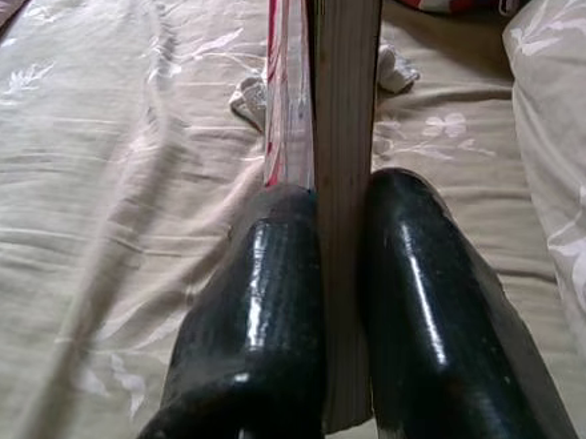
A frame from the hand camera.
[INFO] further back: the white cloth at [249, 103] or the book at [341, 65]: The white cloth.
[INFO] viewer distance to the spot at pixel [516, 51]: 51.7 cm.
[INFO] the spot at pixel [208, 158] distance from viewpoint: 54.8 cm.
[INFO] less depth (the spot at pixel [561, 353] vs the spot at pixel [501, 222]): The spot at pixel [561, 353].
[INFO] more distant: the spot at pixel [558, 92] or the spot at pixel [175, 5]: The spot at pixel [175, 5].
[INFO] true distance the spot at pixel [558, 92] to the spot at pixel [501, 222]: 12.1 cm.
